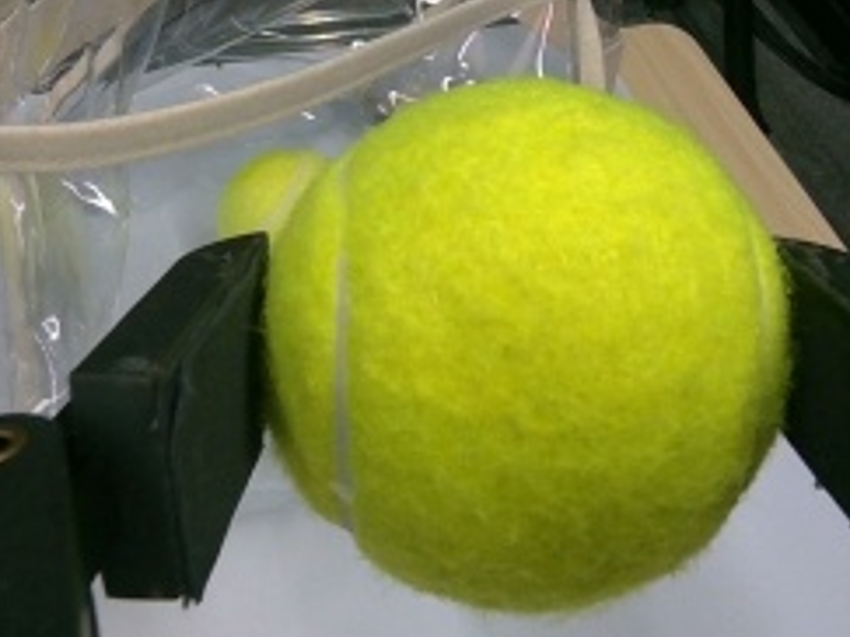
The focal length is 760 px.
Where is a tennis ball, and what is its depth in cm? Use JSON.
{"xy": [529, 320], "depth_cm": 7.0}
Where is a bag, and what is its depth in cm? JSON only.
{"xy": [201, 36], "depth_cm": 37.7}
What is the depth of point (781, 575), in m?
0.340
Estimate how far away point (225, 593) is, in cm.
29.8
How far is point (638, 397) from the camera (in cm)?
7.1
